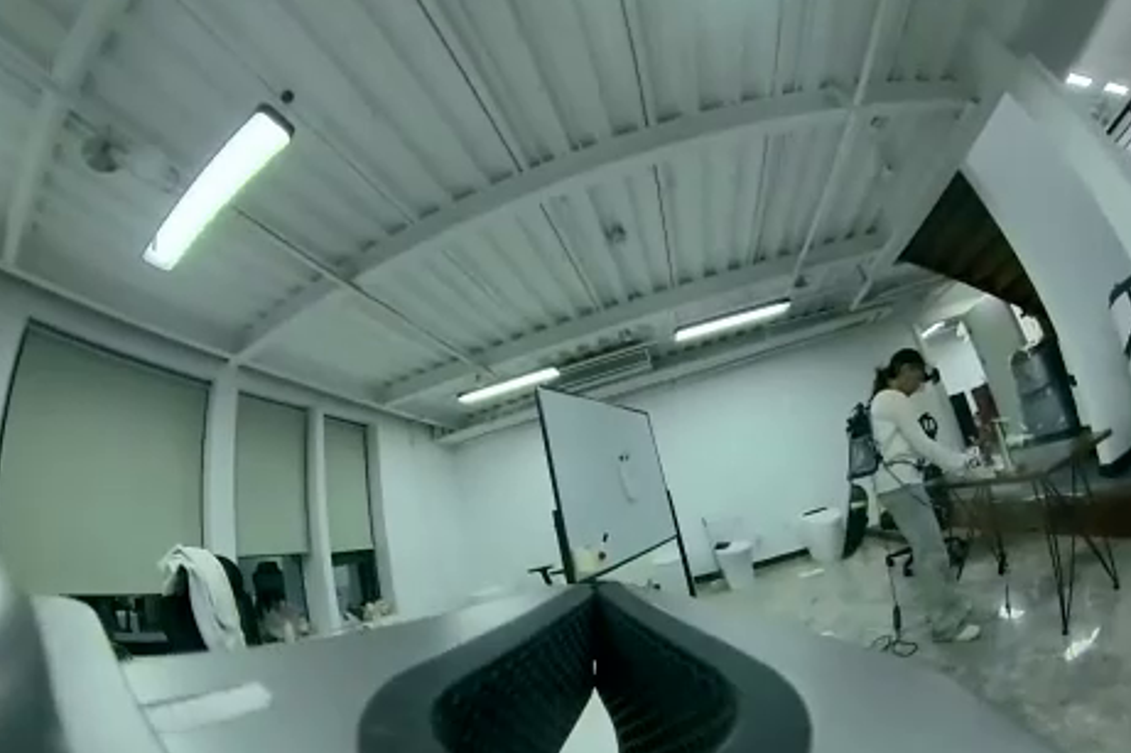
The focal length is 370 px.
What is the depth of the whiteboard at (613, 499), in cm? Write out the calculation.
True size ≈ 90.0 cm
Edges: (595, 401), (625, 563)
Size in the image = √((625 − 595)² + (563 − 401)²) = 165 px
Distance from the camera = focal length × true size / size in the image = 370 × 90.0 / 165 = 201.8 cm
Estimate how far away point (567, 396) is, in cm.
192.1
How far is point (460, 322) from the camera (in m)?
3.228
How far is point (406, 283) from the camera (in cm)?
255.0
